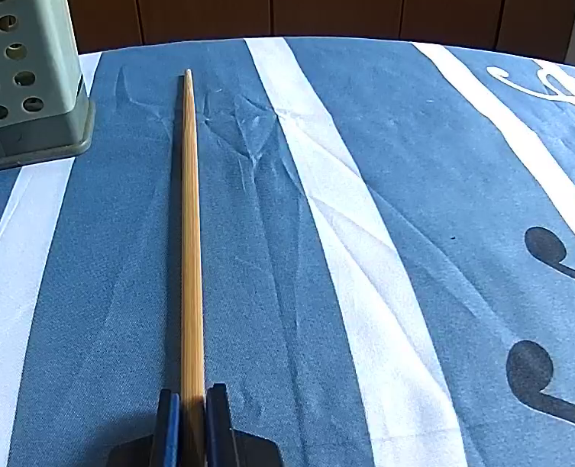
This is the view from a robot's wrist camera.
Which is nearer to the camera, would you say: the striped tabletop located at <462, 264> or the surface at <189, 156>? The striped tabletop located at <462, 264>
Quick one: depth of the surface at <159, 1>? 120.4 cm
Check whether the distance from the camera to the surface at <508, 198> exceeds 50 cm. No
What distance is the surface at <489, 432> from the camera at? 12.7 cm
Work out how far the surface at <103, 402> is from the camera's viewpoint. 12.5 cm
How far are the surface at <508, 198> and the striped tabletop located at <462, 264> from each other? 6.2 cm
